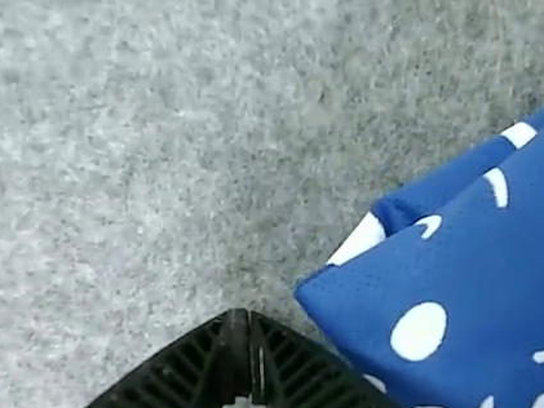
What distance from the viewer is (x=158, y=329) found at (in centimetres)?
12.9

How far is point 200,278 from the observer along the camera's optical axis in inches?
5.04

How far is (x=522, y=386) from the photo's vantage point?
4.65 inches

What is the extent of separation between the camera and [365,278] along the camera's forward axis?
11.7 centimetres

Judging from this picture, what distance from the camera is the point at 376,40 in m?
0.12

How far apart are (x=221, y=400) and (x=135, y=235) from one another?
0.04 m

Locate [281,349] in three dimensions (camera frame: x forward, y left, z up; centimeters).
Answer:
(11.0, -0.2, -2.8)

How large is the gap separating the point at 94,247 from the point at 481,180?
0.268 ft

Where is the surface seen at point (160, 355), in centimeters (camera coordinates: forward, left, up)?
(10.7, 2.0, -2.8)

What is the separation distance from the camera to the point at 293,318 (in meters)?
0.13

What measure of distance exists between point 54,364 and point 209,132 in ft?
0.20

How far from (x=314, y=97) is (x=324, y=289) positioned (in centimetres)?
4.1

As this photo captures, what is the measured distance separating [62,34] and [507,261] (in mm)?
101

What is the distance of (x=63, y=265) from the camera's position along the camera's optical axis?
0.13m

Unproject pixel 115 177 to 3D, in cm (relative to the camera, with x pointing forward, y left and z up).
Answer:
(12.6, 3.3, 0.6)

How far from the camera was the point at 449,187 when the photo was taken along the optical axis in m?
0.12

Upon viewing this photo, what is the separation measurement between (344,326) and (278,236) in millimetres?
24

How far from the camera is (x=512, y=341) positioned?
0.12 metres
